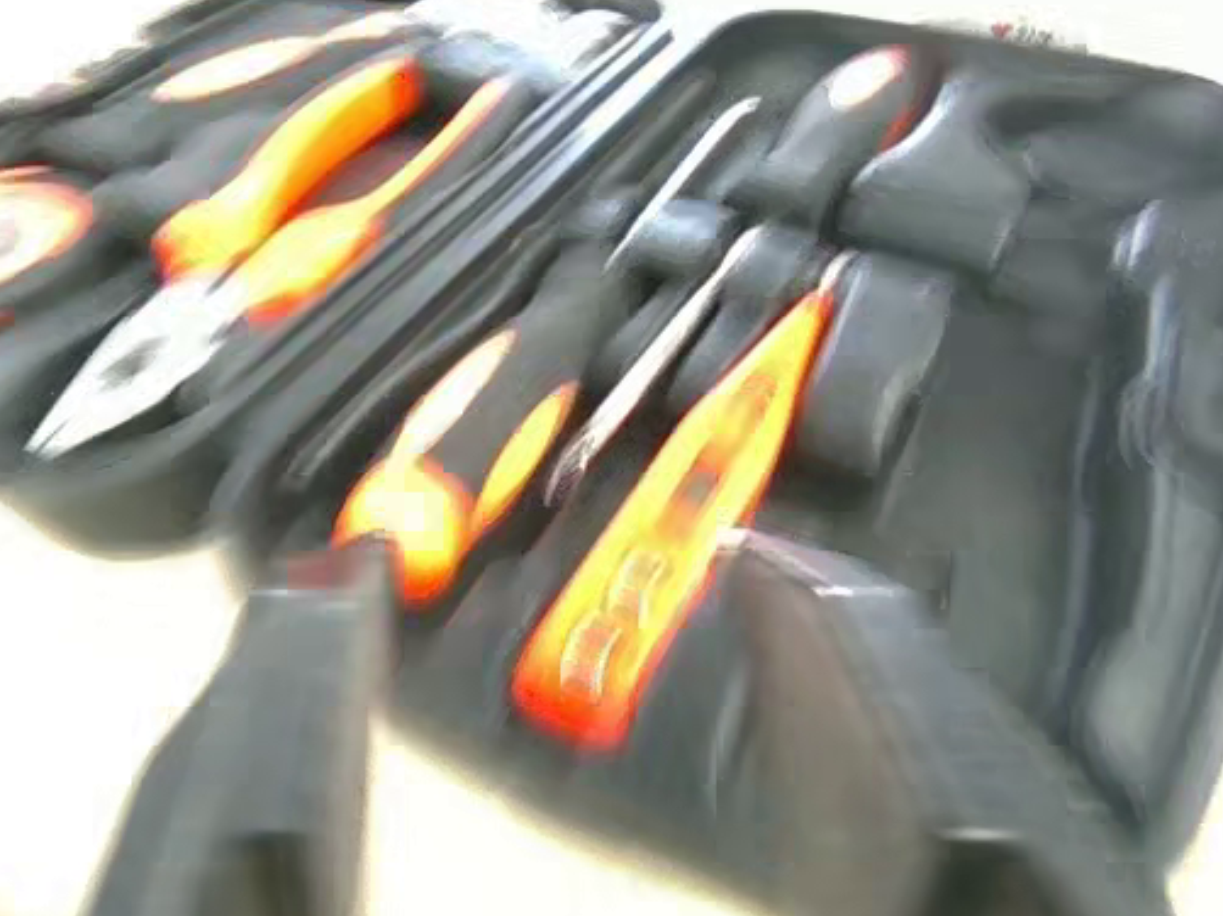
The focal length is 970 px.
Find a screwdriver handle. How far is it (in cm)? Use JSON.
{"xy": [473, 439], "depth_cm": 16.3}
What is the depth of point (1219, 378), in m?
0.160
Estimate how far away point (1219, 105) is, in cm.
22.2
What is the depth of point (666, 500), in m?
0.157
